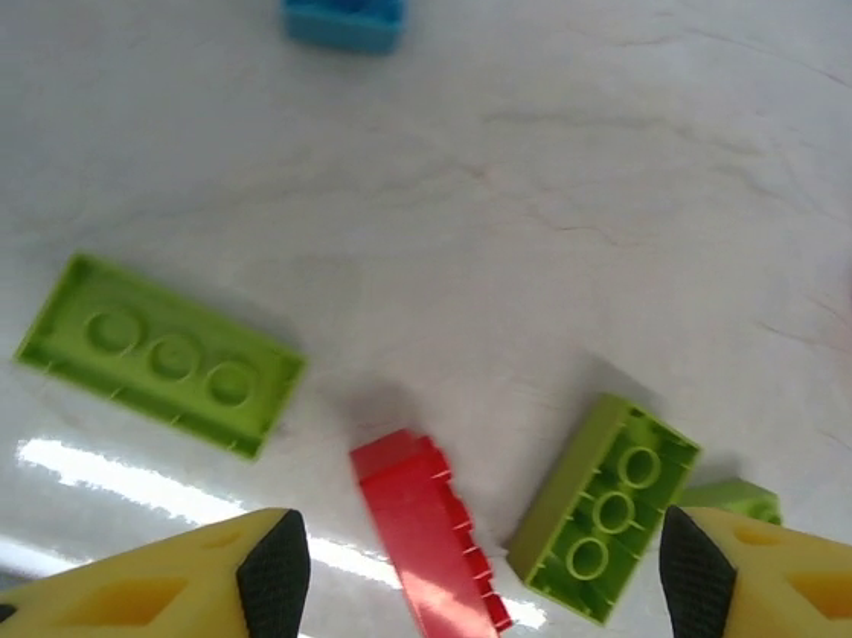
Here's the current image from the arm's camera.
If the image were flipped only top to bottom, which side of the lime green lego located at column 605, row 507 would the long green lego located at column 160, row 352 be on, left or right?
left
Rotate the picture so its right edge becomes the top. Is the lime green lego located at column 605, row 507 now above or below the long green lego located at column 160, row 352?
above
